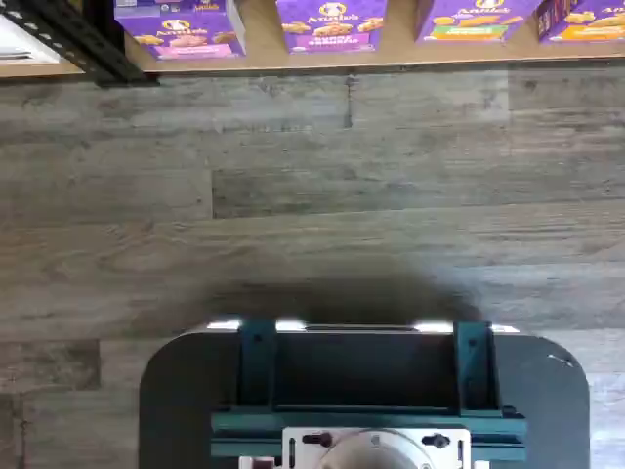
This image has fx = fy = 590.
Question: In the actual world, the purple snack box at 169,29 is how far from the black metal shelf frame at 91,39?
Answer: I get 0.104 m.

